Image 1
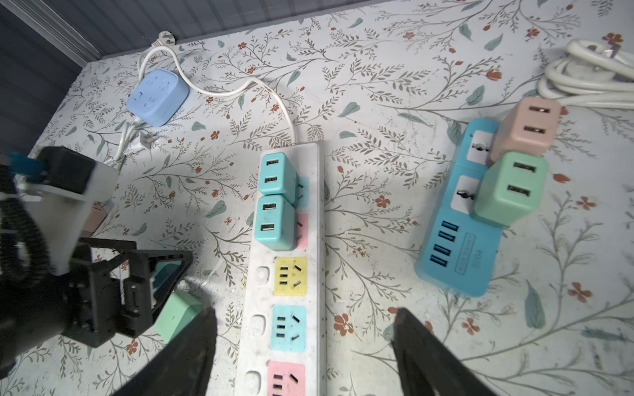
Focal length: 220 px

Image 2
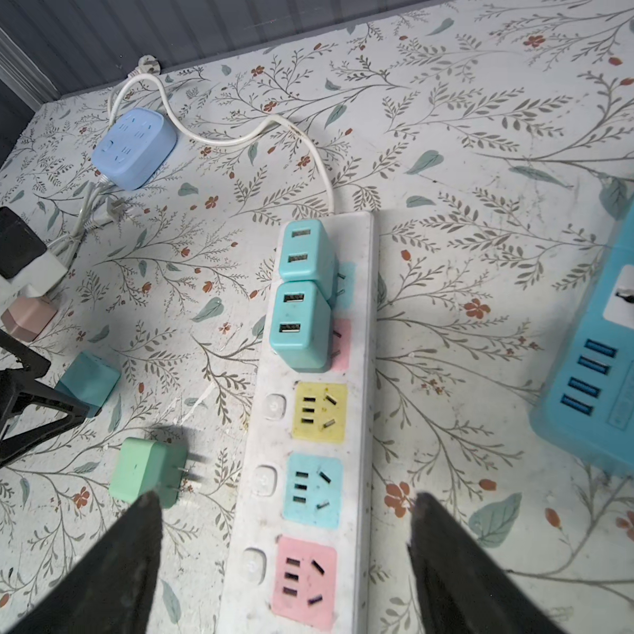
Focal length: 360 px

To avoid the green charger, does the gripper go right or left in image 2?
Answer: Right.
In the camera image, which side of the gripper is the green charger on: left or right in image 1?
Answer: Right.
